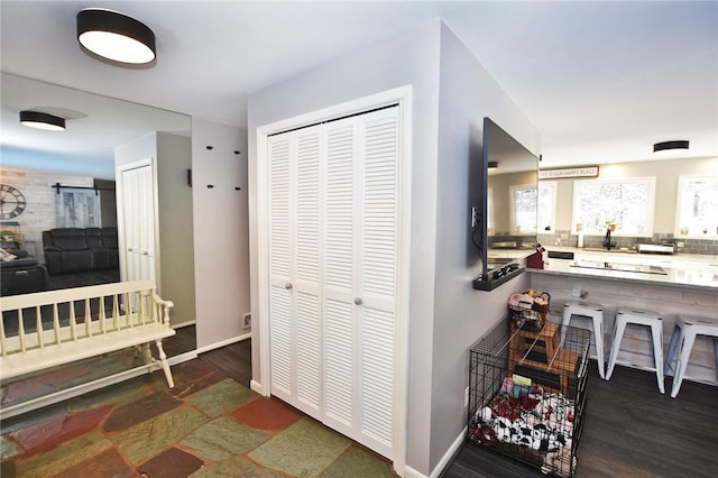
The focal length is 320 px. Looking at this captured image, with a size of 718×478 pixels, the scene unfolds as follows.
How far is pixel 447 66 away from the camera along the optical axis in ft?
5.26

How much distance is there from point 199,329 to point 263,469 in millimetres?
1852

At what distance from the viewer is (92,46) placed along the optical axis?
5.27 ft

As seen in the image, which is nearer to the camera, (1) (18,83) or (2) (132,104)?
(1) (18,83)

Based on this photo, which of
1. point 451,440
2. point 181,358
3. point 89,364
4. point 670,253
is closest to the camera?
point 451,440

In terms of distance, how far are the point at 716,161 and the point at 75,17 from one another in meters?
7.47

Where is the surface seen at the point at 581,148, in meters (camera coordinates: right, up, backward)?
(3.14, 1.27, -4.47)

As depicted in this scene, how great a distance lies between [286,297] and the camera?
2355 mm

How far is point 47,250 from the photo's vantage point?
2.32 m

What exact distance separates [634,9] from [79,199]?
3.68 metres

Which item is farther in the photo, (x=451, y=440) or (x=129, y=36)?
(x=451, y=440)

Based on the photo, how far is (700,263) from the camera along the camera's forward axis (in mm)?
4438

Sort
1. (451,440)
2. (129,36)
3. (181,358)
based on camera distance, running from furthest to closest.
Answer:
(181,358) > (451,440) > (129,36)

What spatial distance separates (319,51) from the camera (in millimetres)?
1875

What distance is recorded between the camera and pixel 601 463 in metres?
1.89

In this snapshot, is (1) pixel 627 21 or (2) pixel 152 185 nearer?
(1) pixel 627 21

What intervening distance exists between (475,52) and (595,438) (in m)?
2.59

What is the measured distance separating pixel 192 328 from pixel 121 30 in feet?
8.56

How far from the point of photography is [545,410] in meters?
2.13

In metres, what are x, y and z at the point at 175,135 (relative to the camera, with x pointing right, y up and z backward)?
(-1.73, 0.98, -3.00)

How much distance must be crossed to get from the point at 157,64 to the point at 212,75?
32cm

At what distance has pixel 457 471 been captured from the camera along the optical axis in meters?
1.84

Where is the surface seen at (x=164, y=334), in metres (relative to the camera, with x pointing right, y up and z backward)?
(-1.64, -0.81, -2.68)
